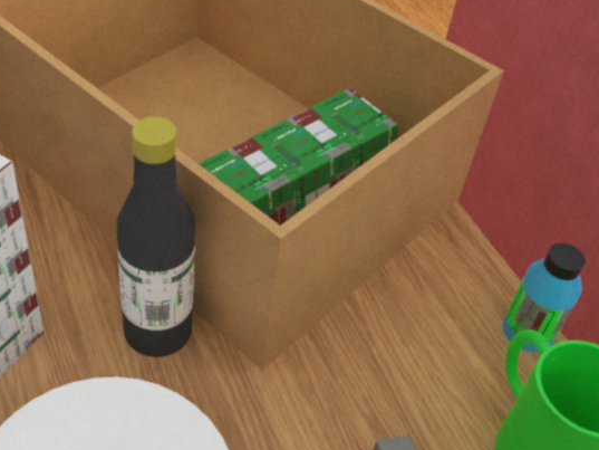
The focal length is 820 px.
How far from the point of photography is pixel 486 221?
1.375 metres

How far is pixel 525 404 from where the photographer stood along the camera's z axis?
622 mm

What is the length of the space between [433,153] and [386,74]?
0.469ft

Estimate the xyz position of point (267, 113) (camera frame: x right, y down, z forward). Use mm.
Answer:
(-37, -128, 935)

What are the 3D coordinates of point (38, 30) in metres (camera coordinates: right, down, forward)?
(-0.266, -0.198, 0.816)

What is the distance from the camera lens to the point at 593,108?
3.569 ft

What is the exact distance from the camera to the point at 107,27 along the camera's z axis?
88.9 cm

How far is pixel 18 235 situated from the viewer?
0.604 meters

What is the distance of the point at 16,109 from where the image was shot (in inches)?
31.04

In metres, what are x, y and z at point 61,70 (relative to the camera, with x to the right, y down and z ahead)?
(-0.202, -0.131, 0.684)

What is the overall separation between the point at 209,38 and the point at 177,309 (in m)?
0.453

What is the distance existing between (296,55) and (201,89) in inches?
4.78

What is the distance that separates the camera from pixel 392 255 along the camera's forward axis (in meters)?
0.806

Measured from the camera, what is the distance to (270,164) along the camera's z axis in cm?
75.5

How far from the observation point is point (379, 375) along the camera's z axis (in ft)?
2.358

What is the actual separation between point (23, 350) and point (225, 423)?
183 millimetres
